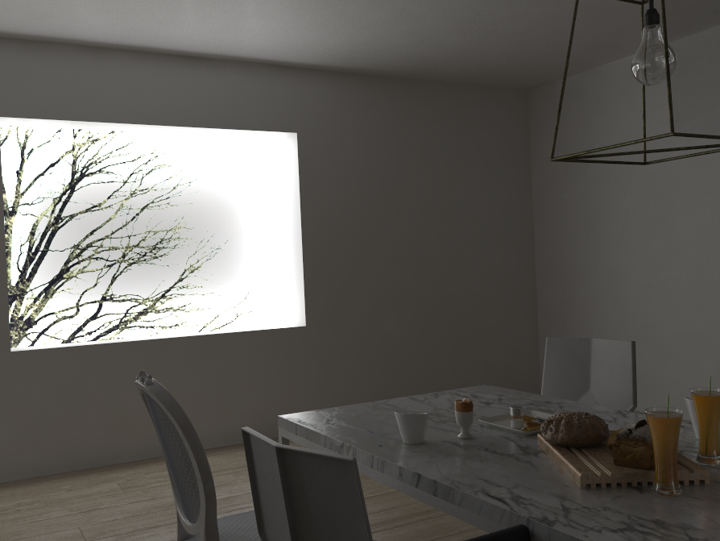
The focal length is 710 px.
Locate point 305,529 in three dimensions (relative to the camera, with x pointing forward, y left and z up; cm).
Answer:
(129, 10, -47)

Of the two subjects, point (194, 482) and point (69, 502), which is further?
point (69, 502)

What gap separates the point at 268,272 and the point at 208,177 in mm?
764

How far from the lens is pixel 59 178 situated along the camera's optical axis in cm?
430

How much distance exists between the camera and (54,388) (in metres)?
3.89

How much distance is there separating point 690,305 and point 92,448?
3.68m

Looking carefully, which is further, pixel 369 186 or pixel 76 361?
pixel 369 186

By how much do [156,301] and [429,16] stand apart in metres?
2.41

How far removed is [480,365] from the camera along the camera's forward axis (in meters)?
5.36

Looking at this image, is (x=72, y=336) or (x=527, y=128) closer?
(x=72, y=336)

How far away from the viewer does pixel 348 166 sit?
4.83 meters

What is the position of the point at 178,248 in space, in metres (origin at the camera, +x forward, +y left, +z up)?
(4.66, 1.19, 0.14)

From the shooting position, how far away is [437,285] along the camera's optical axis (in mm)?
5180

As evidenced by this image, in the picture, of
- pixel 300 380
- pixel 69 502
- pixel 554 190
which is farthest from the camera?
pixel 554 190

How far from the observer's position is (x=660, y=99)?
462 centimetres

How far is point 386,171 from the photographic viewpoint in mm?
4980

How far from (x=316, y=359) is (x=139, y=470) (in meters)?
1.33

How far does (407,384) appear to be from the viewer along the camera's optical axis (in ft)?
16.5

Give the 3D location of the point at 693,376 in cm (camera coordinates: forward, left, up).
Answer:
(449, -207, -66)

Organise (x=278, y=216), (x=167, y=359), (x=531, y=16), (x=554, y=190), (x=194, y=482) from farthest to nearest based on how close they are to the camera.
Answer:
1. (x=554, y=190)
2. (x=278, y=216)
3. (x=167, y=359)
4. (x=531, y=16)
5. (x=194, y=482)

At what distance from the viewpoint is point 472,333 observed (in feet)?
17.5

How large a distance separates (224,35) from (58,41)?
91 centimetres

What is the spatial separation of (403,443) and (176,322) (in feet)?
10.00
